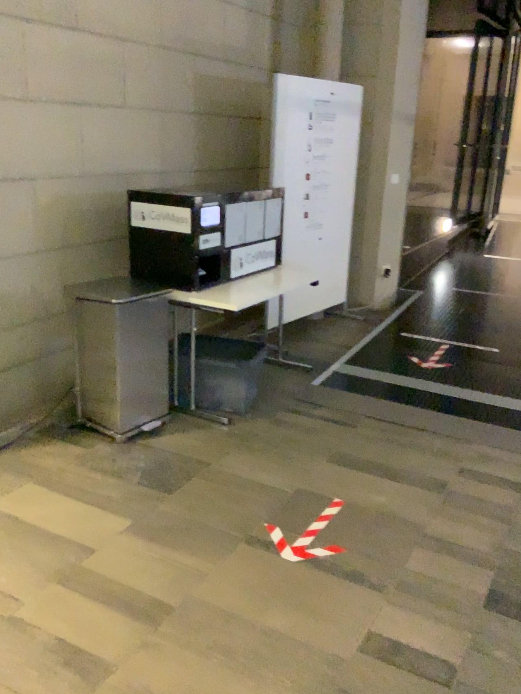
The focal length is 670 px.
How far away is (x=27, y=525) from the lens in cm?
269

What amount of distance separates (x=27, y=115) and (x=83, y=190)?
0.56 m

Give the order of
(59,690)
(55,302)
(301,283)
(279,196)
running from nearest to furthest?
(59,690) → (55,302) → (279,196) → (301,283)

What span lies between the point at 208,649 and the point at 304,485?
1.11 m

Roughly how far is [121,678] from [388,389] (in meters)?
2.62

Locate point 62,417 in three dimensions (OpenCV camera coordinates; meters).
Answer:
(-1.14, 0.40, 3.84)

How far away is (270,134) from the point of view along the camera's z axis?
4838 mm

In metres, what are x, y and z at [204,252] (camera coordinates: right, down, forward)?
(-0.32, -0.54, 3.81)

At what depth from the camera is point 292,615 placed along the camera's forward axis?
7.39ft

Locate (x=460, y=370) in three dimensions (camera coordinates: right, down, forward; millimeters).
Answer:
(1375, 161, 4569)

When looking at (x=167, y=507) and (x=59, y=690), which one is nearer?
(x=59, y=690)

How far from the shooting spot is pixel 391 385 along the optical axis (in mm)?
4233

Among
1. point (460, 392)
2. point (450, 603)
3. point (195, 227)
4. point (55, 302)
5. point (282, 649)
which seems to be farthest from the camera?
point (460, 392)

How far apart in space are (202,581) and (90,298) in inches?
62.7

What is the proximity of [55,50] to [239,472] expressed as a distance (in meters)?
2.43

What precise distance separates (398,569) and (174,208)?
7.25 feet

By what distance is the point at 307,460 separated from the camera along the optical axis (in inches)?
131

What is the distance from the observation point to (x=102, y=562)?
8.14 feet

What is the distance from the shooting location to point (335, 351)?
186 inches

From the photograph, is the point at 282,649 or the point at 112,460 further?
the point at 112,460

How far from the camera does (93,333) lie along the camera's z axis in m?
3.41

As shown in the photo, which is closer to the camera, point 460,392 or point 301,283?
point 460,392

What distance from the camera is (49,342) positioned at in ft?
12.7
